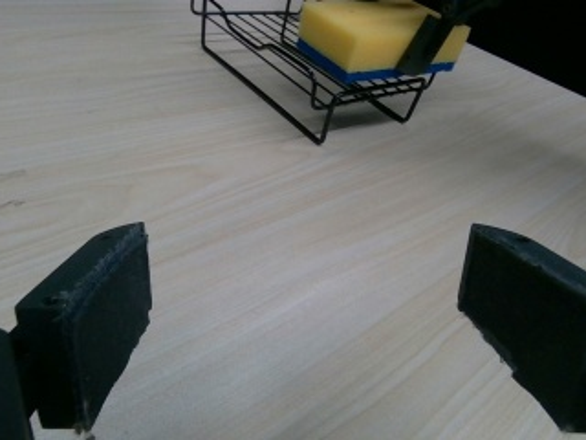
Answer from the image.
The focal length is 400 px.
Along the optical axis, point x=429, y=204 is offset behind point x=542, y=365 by 21.3 cm.
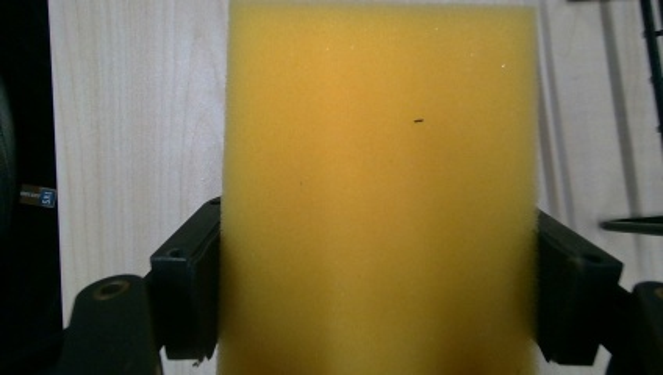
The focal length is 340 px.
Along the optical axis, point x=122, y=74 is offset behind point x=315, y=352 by 9.7 cm.
